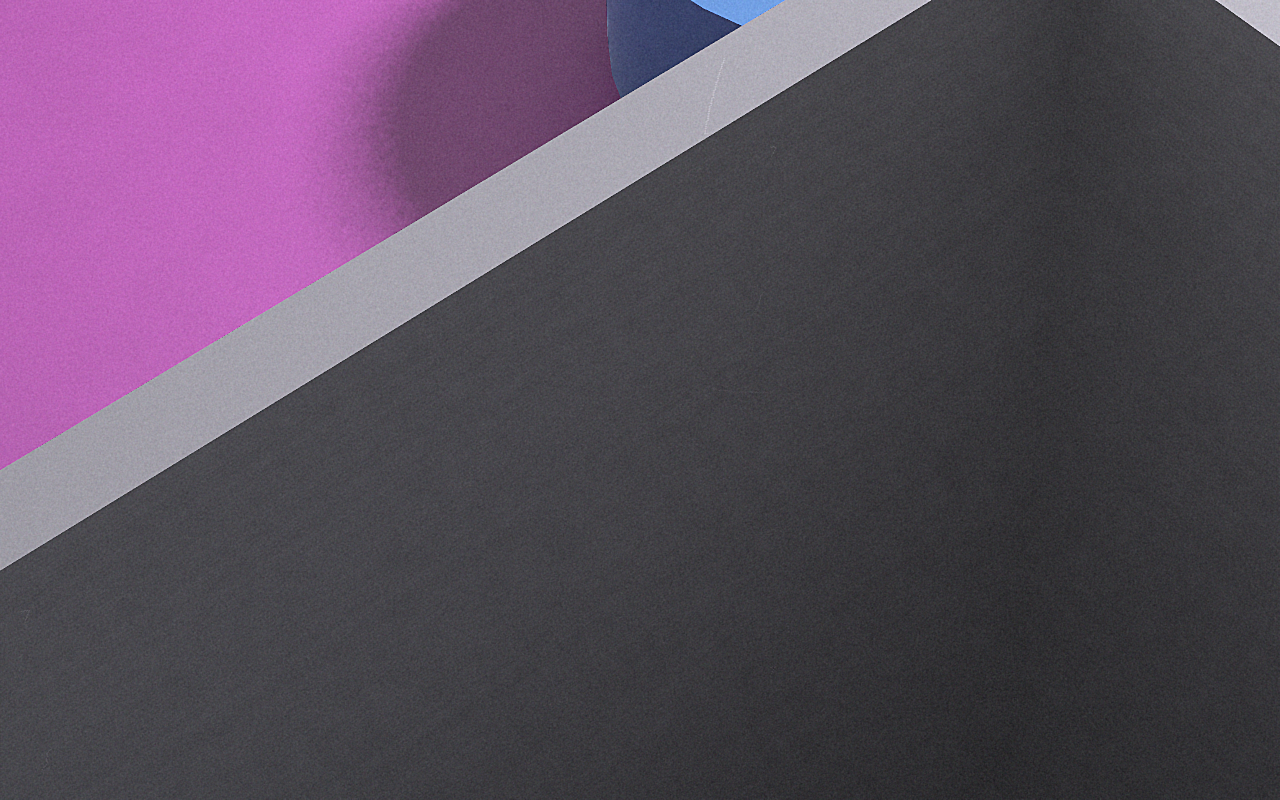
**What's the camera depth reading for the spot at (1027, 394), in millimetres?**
452 mm.

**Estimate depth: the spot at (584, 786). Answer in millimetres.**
436 mm.

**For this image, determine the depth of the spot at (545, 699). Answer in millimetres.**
416 mm.

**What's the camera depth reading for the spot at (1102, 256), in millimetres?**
424 mm.

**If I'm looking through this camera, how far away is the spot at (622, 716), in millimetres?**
432 mm.

